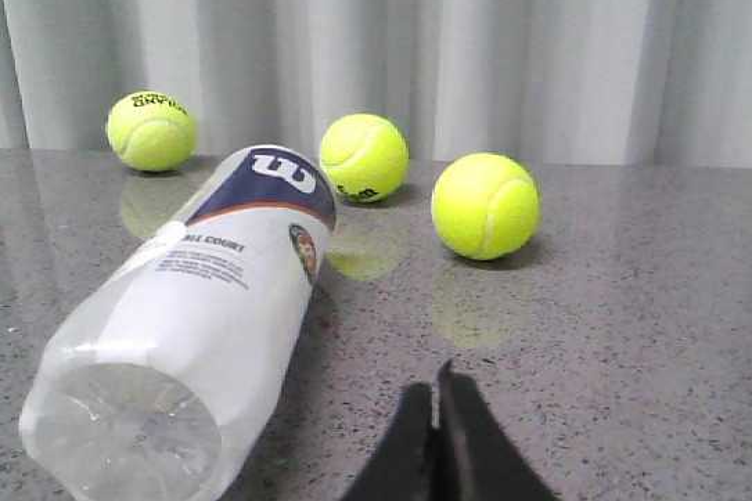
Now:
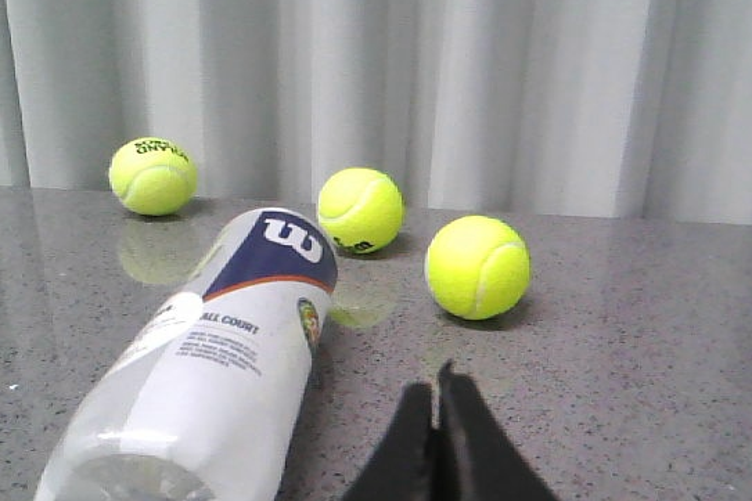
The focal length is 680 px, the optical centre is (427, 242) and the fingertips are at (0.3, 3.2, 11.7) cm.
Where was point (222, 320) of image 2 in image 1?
[205, 240]
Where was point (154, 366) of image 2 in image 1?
[132, 281]
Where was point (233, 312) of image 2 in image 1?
[217, 233]
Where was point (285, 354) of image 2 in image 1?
[277, 273]
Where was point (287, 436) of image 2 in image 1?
[285, 353]
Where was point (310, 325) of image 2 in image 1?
[305, 250]
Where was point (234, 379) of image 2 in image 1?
[218, 291]
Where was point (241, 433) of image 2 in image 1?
[229, 342]
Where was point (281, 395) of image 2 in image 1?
[274, 310]
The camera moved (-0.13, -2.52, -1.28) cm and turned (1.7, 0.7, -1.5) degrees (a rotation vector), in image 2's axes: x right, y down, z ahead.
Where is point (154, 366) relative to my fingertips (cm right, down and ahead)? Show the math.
Same point in image 1: (132, 281)
Lens distortion: small
Corrected for the turn = (132, 281) rotated by (-1.7, -0.7, 1.5) degrees = (120, 294)
Disparity in y = 294 - 366 = -72 px
Pixels from centre = 294 - 242 = 52 px
Depth = (focal length * move down - pixels from centre * move ahead) / disparity = (680 * (-2.52) - 52 * (-1.28)) / (-72) = (-1713.6 - (-66.56)) / (-72) = -1647.04 / (-72) = 22.9 cm
Right of the camera = (x - centre x) * depth / focal length = (154 - 427) * 22.9 / 680 = -9.2 cm
Down from the camera = (y - centre y) * depth / focal length = (366 - 242) * 22.9 / 680 = 4.2 cm
Offset = (right, down, depth) - fingertips = (-9.2, 4.2, 22.9) - (0.3, 3.2, 11.7) = (-9.5, 1.0, 11.2) cm
Would the fingertips close on that exact spot? no
